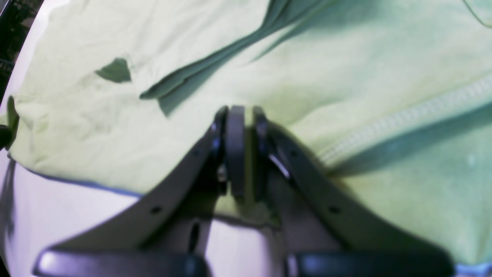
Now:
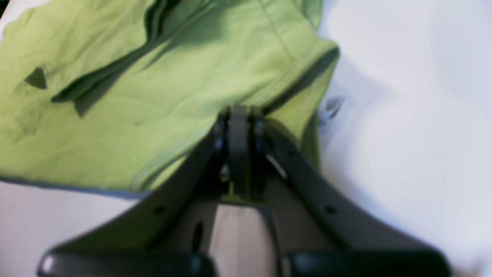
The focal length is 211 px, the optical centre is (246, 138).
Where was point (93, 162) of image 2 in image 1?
hidden
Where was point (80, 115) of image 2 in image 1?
[166, 115]
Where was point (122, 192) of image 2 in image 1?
[220, 215]
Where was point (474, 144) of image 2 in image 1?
out of view
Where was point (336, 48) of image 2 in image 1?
out of view
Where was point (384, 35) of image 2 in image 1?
out of view
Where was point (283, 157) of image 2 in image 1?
on the gripper
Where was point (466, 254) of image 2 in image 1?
out of view
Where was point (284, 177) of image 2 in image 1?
on the gripper
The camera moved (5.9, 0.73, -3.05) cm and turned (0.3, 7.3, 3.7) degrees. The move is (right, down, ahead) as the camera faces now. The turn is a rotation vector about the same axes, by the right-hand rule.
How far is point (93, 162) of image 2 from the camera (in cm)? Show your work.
Match in image 1: hidden, so can't triangulate
Depth ≈ 15.3 cm
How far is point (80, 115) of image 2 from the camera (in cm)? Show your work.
Match in image 1: (166, 115)
Lens distortion: small
Without the rotation = (166, 115) rotated by (-0.3, -7.3, -3.7) degrees = (132, 121)
Disparity in x = 132 − 80 = 52 px
Pixels from centre = 132 − 246 = -114 px
Depth = (focal length × move right − pixels from centre × move ahead) / disparity = (211 × 5.9 − (-114) × (-3.05)) / 52 = (1244.9 − 347.7) / 52 = 897.2 / 52 = 17.3 cm
